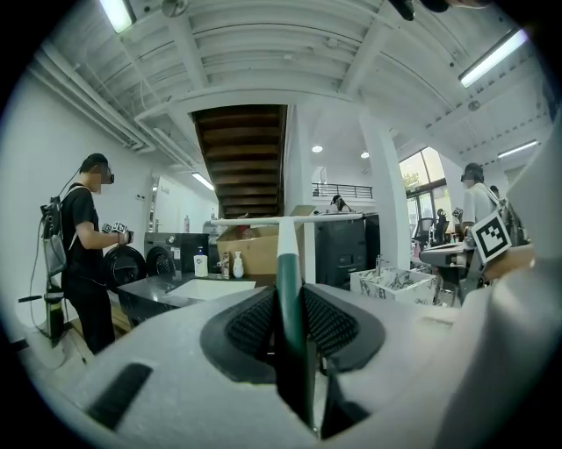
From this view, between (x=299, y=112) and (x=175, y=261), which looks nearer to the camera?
(x=175, y=261)

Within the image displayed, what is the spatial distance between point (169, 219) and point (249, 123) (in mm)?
2618

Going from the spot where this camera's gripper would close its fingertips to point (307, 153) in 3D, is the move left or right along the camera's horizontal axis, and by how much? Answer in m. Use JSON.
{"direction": "right", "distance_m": 0.224}

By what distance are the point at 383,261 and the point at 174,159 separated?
3.83 metres

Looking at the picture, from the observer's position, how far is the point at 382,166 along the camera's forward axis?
1148 mm

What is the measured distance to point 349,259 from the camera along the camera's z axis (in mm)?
1259

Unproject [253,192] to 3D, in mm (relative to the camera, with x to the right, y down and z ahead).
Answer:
(-609, -592, 2498)

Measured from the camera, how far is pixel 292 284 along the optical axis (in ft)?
0.33

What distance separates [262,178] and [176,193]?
222.7 cm

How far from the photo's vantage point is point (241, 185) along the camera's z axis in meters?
2.47

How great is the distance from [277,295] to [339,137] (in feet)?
11.15

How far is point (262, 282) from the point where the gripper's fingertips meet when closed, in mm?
714

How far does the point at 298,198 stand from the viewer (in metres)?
1.42

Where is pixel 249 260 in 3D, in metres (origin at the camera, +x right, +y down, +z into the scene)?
(-0.242, 0.258, 0.885)

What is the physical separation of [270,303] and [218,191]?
108.37 inches

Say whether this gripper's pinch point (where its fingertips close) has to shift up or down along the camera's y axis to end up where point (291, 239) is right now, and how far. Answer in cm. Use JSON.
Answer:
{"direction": "up", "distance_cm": 3.6}

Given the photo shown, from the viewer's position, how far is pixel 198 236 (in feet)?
4.37

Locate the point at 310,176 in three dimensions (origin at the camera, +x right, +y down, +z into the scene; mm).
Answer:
(245, -443, 1217)

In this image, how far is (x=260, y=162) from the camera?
2.08 meters

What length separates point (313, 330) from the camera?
7.9cm

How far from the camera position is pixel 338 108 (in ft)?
4.14

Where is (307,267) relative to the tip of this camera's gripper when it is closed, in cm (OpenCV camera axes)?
(19.9, 35.2, 103.8)

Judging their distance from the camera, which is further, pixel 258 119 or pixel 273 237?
pixel 258 119

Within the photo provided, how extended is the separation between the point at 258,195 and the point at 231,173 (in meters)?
0.71

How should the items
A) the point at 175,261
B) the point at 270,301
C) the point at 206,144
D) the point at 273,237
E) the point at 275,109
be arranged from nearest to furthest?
the point at 270,301
the point at 273,237
the point at 175,261
the point at 275,109
the point at 206,144

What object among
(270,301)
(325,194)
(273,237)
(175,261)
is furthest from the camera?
(325,194)

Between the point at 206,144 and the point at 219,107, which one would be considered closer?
the point at 219,107
